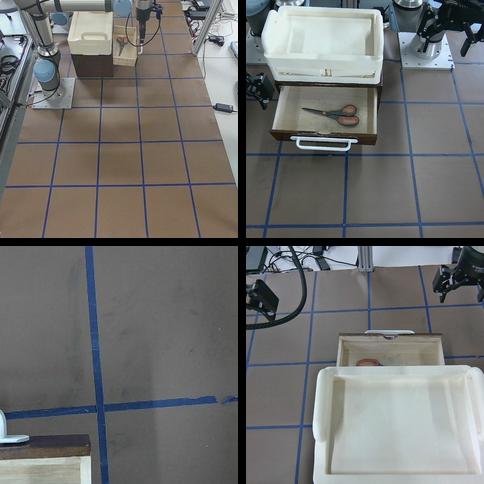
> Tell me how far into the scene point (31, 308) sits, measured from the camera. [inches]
Roughly 17.6 inches.
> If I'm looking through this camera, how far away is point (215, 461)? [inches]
Roughly 19.0 inches.
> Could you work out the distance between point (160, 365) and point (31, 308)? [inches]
Roughly 7.1 inches.
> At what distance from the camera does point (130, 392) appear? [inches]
Roughly 18.3 inches.
